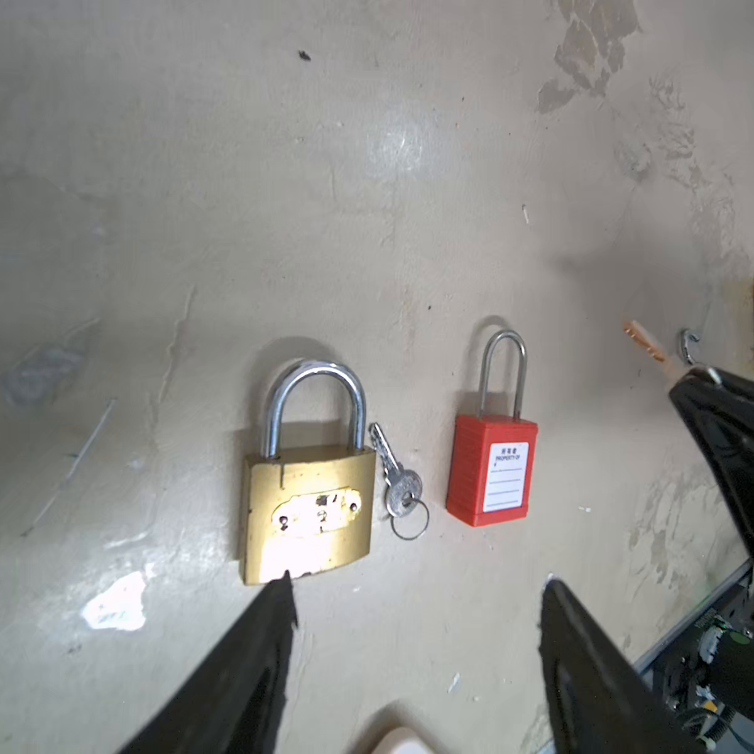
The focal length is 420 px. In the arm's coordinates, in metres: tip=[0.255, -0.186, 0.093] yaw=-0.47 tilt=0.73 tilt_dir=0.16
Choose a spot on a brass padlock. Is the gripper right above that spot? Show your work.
Brass padlock: pixel (308, 509)
Spot straight below the gripper: (304, 513)
Error right in the picture ≈ 0.002 m
Error up in the picture ≈ 0.001 m
Picture right, in the arm's axes = (cos(yaw), sin(yaw)) = (cos(-0.47), sin(-0.47)) = (0.892, -0.453)
Picture up, in the arm's axes = (-sin(yaw), cos(yaw)) = (0.453, 0.892)
Move = error right × picture right + error up × picture up = 0.002 × (0.892, -0.453) + 0.001 × (0.453, 0.892) = (0.002, 0.000) m
Target = tip + move = (0.255, -0.186) + (0.002, 0.000) = (0.257, -0.186) m
Distance to move = √(0.002² + 0.000²) = 0.002 m
Lined up (within 0.02 m)? 0.002 < 0.02, so yes
